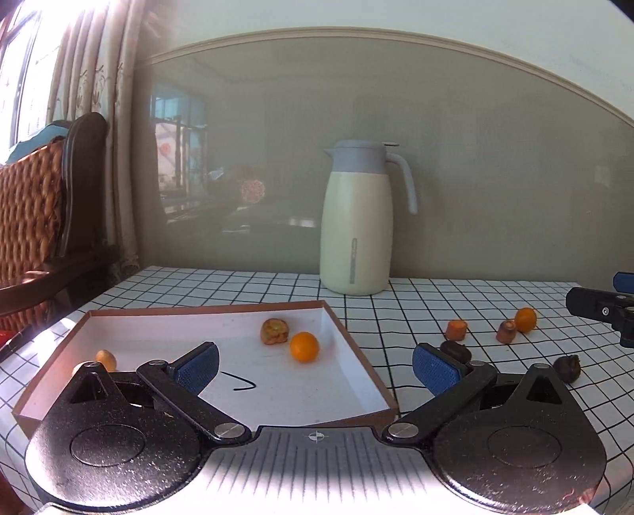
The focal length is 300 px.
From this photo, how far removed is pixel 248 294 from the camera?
0.514 m

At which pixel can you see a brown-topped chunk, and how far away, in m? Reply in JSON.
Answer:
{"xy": [506, 331], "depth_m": 0.352}

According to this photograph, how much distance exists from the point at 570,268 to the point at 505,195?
0.318 m

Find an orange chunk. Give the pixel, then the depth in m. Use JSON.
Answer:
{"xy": [457, 330], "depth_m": 0.368}

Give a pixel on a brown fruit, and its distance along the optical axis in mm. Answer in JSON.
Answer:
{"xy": [274, 331], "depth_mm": 355}

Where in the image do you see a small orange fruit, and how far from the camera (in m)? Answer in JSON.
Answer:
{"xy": [304, 347], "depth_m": 0.320}

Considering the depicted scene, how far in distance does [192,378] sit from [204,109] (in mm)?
661

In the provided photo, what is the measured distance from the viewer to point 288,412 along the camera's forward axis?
9.92 inches

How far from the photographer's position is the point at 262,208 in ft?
2.073

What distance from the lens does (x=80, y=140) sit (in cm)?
45.5

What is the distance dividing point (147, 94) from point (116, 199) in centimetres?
28.1

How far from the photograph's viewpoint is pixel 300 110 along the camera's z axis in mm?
563

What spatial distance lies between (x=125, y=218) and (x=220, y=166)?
281mm

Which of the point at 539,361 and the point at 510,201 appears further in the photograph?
the point at 510,201

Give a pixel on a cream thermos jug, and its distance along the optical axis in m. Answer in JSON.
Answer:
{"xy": [357, 222], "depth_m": 0.486}

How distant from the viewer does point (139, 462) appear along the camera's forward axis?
43 millimetres

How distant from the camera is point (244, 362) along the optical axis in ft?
1.058

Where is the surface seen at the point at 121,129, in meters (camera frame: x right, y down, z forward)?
(-0.480, -0.352, 0.546)

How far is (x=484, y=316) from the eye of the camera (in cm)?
44.2

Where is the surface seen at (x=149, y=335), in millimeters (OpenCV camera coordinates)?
(-220, 81, 339)

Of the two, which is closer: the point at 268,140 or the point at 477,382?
the point at 477,382

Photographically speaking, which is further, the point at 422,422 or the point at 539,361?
the point at 539,361
